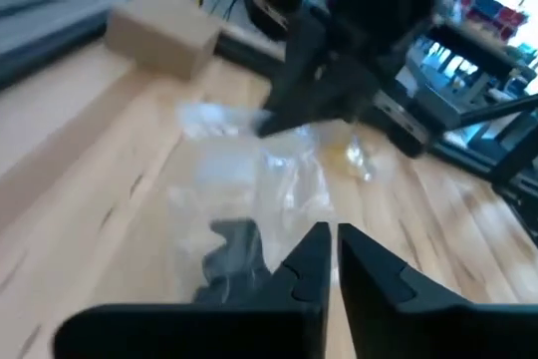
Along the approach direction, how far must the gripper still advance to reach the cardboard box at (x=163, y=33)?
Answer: The cardboard box at (x=163, y=33): 31.5 centimeters.
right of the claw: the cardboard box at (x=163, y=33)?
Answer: no
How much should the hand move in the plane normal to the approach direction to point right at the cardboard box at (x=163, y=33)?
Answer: It's 17.6 centimeters to the left and 9.2 centimeters up in the gripper's frame.
